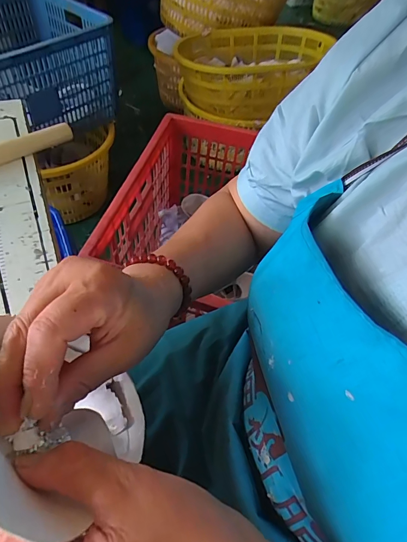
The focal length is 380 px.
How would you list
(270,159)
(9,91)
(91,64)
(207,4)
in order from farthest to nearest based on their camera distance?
(207,4)
(91,64)
(9,91)
(270,159)

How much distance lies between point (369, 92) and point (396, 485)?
224 millimetres

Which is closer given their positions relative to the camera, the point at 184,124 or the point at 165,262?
the point at 165,262

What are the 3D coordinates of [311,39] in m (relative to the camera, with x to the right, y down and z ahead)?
(0.435, -0.931, 1.508)

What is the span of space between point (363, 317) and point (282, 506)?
21.1 cm

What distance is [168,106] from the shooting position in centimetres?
190.8

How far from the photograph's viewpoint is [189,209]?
4.222ft

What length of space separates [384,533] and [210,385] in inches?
11.62

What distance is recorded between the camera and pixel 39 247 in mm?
390

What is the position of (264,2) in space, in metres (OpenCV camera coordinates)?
(0.253, -1.107, 1.546)

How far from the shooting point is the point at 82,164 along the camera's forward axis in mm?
1199

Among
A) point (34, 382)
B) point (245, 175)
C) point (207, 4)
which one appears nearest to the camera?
point (34, 382)

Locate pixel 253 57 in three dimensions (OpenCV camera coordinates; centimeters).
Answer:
(21.6, -92.3, 162.1)

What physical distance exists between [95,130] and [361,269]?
132.9 cm

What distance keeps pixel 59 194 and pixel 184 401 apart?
3.386ft

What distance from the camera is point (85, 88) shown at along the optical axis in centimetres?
120.0

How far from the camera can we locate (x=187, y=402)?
46.0 centimetres

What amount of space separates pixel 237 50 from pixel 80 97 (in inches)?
30.58

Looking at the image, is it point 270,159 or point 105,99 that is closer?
point 270,159

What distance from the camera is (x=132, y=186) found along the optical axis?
3.056ft

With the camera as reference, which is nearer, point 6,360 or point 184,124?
point 6,360

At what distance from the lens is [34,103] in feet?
3.608

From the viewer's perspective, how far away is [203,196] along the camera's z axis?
129.3 cm
